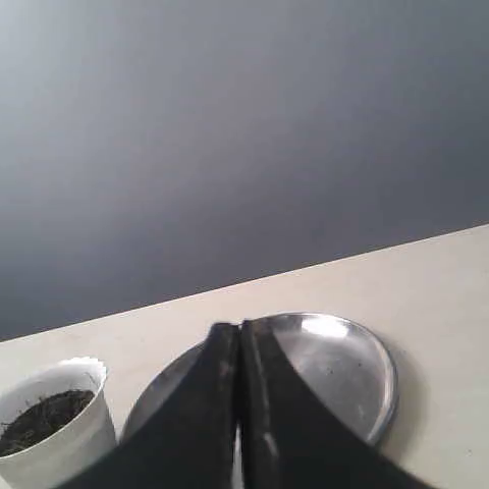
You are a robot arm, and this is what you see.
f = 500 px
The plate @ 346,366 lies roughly 38.0 centimetres from the fingertips.
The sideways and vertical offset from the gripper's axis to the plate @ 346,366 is 10.1 centimetres right and 21.9 centimetres down.
